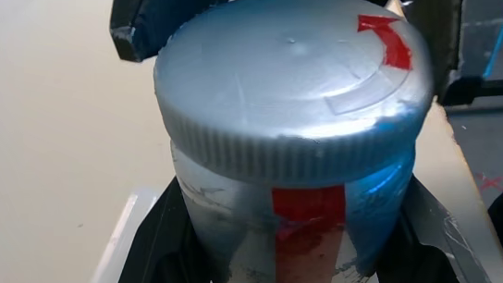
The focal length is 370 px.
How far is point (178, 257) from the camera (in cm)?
8.1
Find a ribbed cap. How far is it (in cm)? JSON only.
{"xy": [288, 89], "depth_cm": 6.2}
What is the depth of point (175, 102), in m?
0.064
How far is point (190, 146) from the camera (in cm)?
6.6
